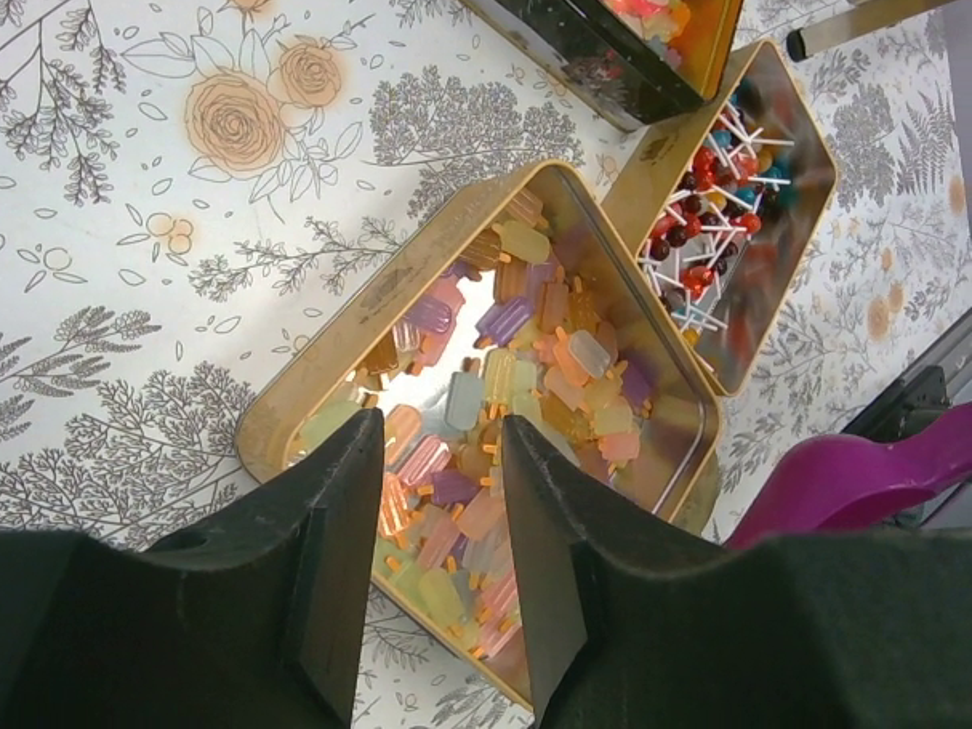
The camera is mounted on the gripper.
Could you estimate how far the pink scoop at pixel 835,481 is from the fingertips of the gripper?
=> 215 mm
